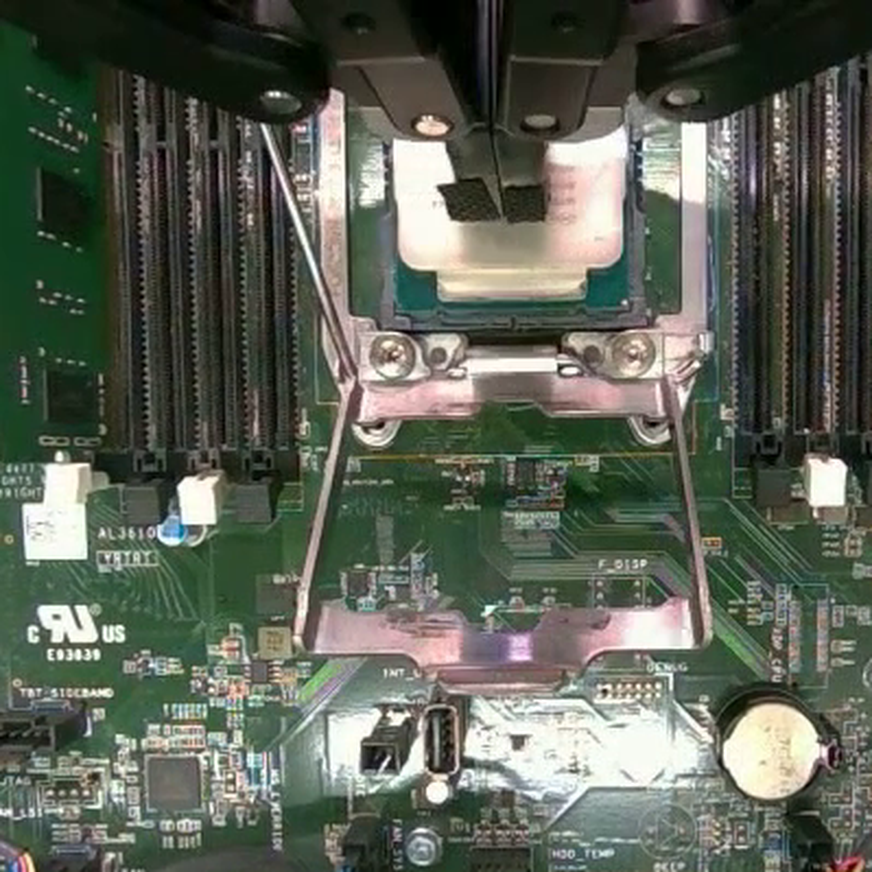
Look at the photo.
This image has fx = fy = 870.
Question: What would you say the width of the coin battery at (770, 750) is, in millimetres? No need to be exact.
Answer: That'd be about 22 mm.

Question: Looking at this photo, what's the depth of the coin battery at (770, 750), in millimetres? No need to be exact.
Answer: 172 mm or so.

